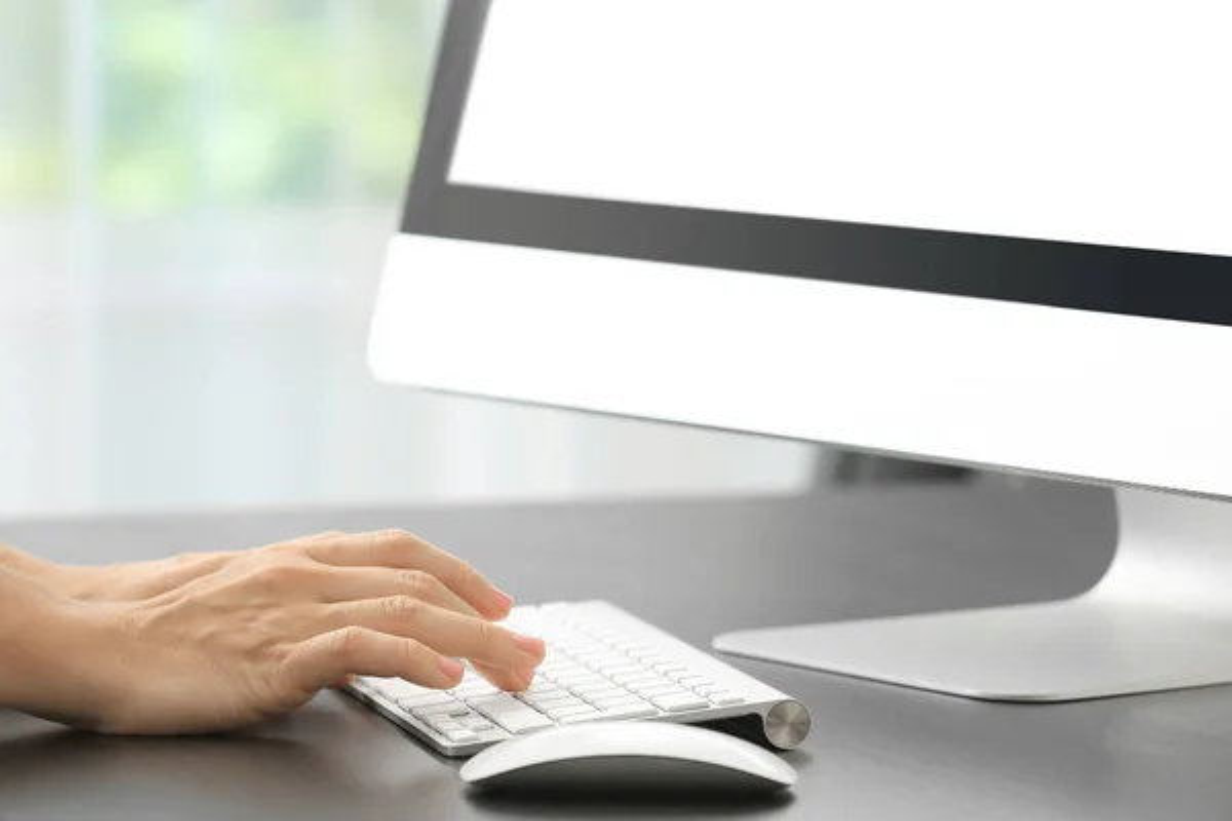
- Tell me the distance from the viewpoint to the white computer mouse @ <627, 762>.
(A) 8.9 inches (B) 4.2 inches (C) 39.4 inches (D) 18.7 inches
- (C) 39.4 inches
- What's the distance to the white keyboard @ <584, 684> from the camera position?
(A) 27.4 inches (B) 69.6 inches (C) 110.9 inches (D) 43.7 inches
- (D) 43.7 inches
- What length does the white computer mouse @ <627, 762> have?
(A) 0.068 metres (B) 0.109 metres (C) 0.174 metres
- (B) 0.109 metres
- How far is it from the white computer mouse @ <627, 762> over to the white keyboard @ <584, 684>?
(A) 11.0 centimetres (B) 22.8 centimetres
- (A) 11.0 centimetres
